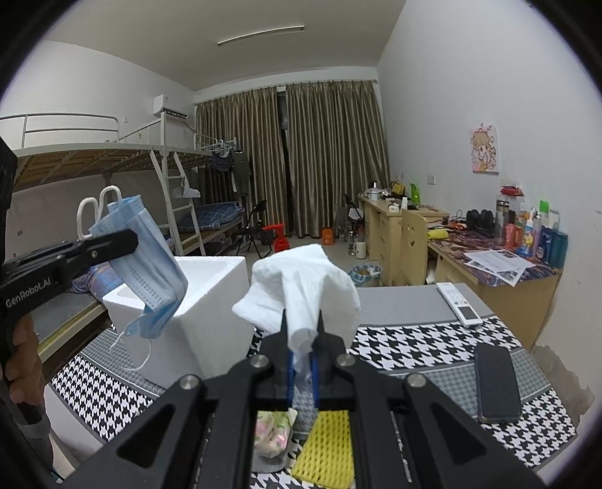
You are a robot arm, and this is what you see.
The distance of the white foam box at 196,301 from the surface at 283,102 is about 423 cm.
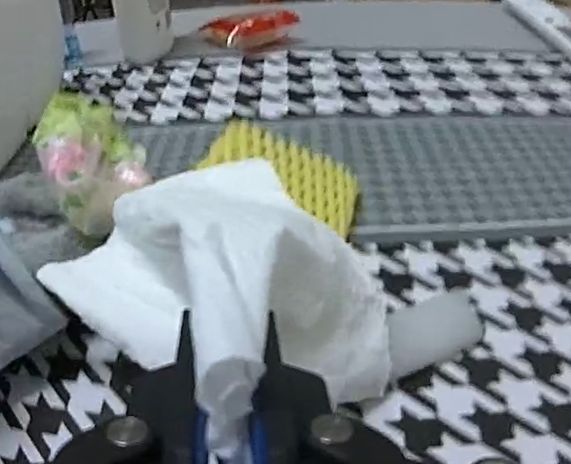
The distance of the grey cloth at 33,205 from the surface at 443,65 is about 31 cm.
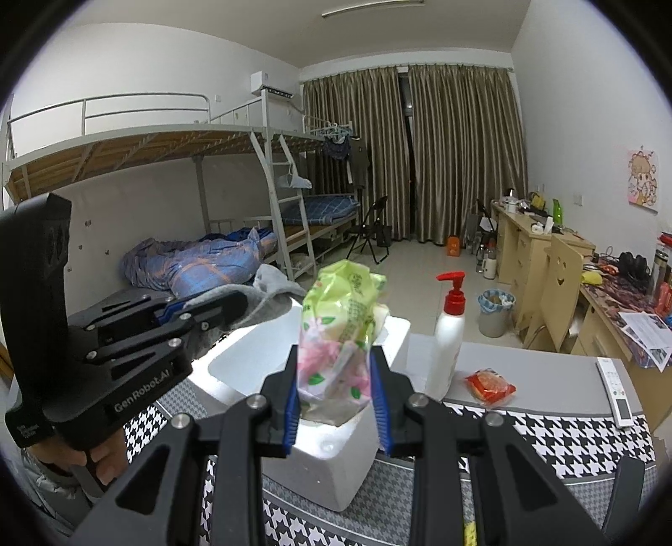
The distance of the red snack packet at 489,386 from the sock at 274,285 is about 35 cm.
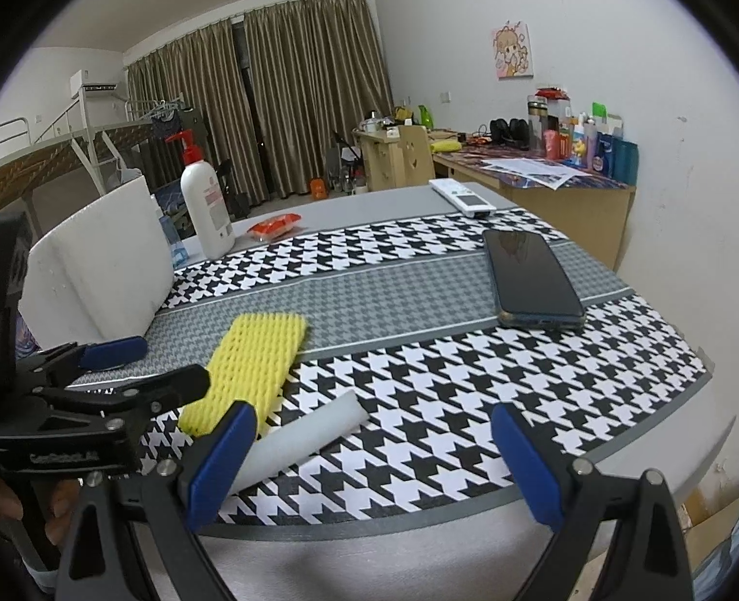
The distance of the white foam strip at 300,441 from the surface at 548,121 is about 121 cm.
